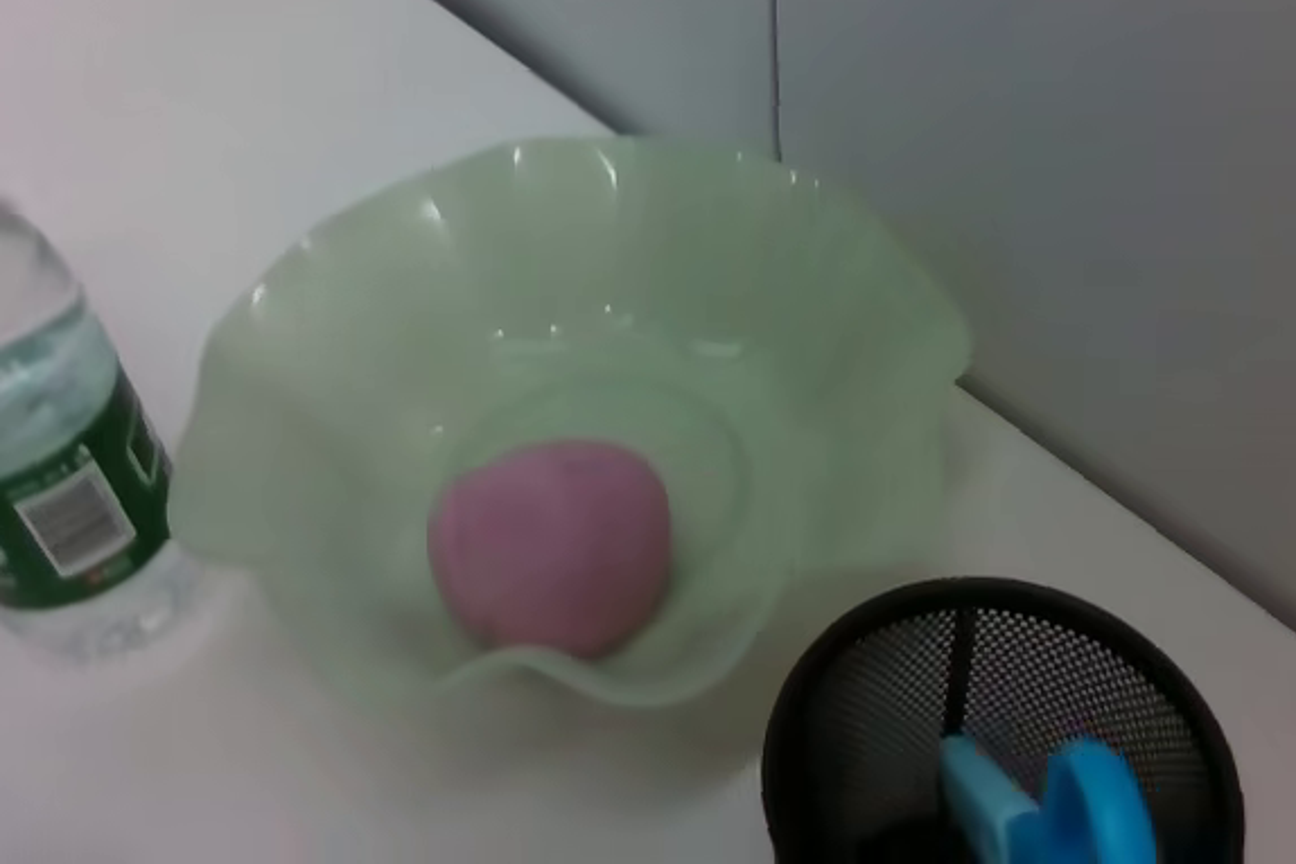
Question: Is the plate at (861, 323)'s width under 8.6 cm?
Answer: no

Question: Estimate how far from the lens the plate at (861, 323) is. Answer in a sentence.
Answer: The plate at (861, 323) lies at roughly 0.418 m from the camera.

